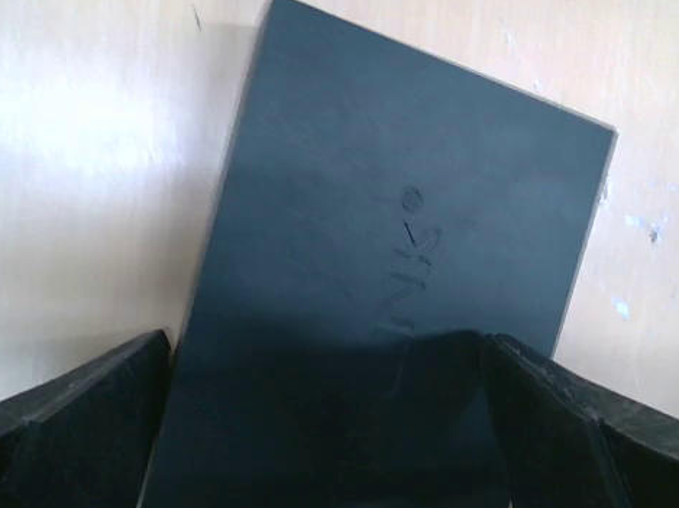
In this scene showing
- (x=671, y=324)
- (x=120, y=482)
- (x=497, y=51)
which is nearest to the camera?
(x=120, y=482)

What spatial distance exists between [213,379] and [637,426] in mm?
89

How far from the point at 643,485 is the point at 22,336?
13.9cm

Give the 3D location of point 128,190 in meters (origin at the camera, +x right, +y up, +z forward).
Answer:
(-0.054, 0.016, 0.146)

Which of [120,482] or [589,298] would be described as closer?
[120,482]

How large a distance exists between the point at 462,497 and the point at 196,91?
0.127 meters

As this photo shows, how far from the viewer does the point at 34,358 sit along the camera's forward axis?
143mm

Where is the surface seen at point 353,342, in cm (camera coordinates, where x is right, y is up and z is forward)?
(0.4, -2.2, 13.8)

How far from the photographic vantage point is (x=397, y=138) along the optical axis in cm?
13.7

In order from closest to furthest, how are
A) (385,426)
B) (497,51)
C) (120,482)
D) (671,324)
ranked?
1. (120,482)
2. (385,426)
3. (497,51)
4. (671,324)

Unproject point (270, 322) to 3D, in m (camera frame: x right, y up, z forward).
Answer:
(-0.016, -0.016, 0.134)

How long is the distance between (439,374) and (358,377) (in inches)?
0.85

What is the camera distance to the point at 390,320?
5.51 inches

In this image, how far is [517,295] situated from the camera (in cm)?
14.8

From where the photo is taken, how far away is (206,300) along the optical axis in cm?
13.0

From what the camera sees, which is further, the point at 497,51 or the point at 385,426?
the point at 497,51

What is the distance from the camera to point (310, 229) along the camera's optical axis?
134mm

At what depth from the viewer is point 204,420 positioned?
13.0 cm

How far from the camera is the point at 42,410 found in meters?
0.093

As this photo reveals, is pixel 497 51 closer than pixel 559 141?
No

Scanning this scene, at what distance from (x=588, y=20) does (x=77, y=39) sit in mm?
147

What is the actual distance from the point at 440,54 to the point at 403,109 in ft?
0.127

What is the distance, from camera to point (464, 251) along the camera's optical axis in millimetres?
143
